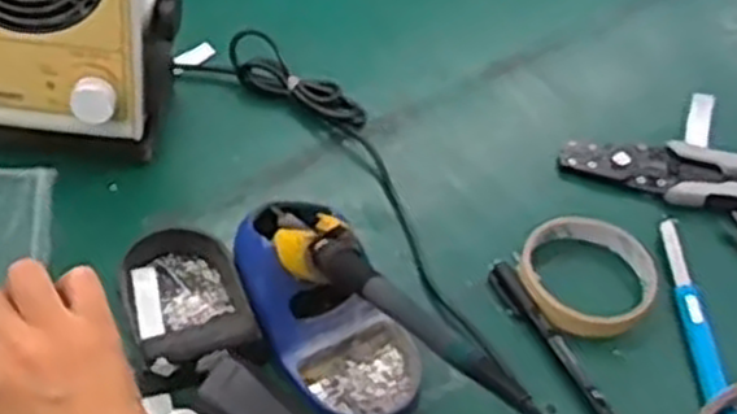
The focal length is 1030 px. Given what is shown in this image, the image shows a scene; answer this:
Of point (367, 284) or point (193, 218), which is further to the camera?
point (193, 218)

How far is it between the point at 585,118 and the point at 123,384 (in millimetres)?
426

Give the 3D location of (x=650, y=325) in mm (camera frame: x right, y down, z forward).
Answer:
(172, 72, 667)

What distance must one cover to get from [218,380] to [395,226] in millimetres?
246

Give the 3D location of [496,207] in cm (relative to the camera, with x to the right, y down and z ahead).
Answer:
(8.5, -0.1, 71.8)

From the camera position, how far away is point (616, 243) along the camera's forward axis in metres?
0.70

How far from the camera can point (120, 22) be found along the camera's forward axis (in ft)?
2.03

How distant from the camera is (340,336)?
619mm

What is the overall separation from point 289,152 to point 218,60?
99 mm

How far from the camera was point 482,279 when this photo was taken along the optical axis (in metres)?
0.68

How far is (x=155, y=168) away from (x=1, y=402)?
28.3cm

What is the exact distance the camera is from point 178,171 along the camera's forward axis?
0.72 metres

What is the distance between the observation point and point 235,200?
2.324 ft

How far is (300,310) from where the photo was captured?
0.60m

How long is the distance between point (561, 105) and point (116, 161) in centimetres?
33.0

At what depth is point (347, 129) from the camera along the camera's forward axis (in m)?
0.75

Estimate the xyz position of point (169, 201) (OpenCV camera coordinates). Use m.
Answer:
(-0.140, -0.004, 0.712)

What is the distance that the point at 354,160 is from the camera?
73.5cm

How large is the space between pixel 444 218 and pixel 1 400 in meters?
0.34
